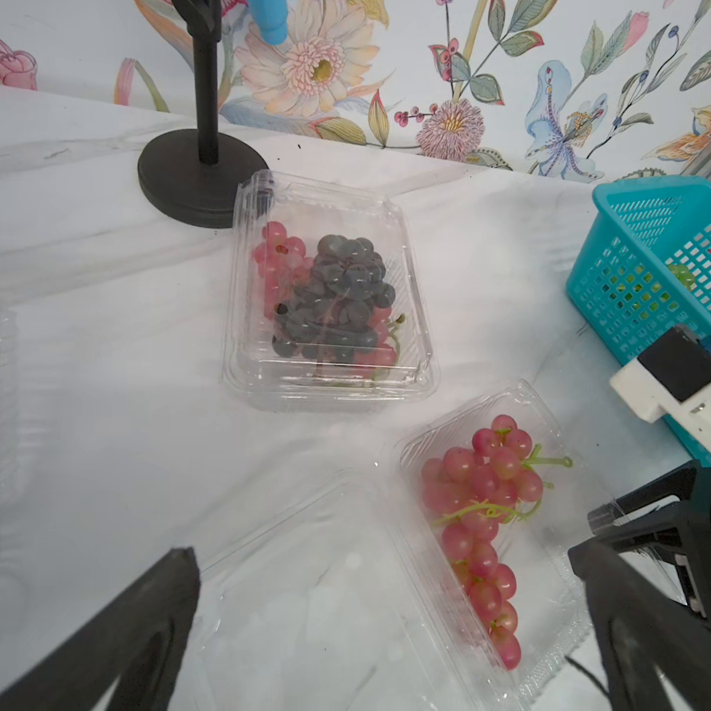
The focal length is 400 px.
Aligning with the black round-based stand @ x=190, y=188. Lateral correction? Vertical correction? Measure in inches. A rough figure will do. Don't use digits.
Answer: Left by seven inches, up by two inches
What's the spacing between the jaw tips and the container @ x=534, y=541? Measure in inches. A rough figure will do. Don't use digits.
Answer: Nine inches
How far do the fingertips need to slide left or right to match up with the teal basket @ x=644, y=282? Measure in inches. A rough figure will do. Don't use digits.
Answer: Right by nine inches
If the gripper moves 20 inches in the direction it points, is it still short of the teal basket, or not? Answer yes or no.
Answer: No
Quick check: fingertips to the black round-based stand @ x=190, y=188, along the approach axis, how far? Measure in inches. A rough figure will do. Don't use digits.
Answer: Eleven inches
